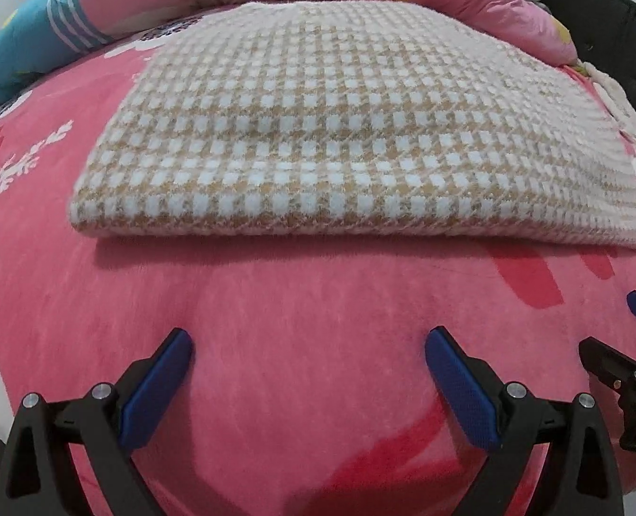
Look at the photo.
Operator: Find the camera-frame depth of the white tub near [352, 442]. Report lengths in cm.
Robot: I can't answer that: there isn't a white tub in the photo.
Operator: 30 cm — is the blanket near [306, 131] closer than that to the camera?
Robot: Yes.
